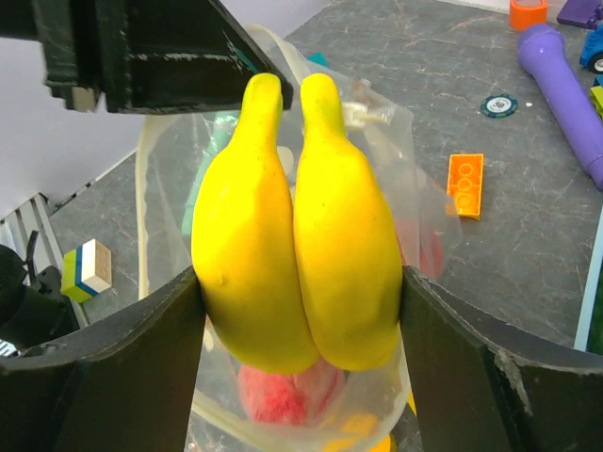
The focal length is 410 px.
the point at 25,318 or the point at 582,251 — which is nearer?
the point at 582,251

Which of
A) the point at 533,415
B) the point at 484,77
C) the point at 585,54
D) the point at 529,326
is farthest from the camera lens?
the point at 484,77

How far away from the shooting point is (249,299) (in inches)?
5.00

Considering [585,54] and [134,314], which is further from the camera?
[585,54]

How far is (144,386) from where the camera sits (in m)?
0.089

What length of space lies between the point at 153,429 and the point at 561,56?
1.738 ft

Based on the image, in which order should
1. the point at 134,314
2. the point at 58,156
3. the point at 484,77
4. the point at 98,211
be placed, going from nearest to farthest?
the point at 134,314 < the point at 484,77 < the point at 98,211 < the point at 58,156

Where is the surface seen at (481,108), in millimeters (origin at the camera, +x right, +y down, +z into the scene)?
(216, -140, 482)

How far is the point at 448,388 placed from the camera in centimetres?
9.5

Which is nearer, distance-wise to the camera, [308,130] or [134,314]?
[134,314]

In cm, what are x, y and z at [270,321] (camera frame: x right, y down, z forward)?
(-1.0, 3.1, 13.0)

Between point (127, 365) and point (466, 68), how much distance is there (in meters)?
0.575

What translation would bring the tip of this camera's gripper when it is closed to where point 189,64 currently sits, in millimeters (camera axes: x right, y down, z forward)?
(-50, -89, 31)

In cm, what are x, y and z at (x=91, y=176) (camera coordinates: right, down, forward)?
(-38.4, -9.1, 75.0)

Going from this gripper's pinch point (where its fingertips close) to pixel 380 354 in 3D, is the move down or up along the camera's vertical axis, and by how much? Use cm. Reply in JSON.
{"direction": "down", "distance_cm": 2.7}

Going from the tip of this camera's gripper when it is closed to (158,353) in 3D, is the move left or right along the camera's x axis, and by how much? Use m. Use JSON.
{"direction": "left", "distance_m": 0.035}

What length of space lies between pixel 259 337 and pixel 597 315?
28.6cm

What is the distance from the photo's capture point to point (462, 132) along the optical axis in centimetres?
47.4

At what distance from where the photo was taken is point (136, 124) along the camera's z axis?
74.9cm

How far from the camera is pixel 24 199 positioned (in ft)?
2.320

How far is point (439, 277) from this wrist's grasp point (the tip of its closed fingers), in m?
0.254

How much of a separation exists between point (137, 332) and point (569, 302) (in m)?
0.354

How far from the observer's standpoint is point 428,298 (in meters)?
0.111

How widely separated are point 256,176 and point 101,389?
75 millimetres

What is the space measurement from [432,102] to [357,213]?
1.481ft

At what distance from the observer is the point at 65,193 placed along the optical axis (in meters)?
0.741

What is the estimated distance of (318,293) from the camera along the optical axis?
0.129m
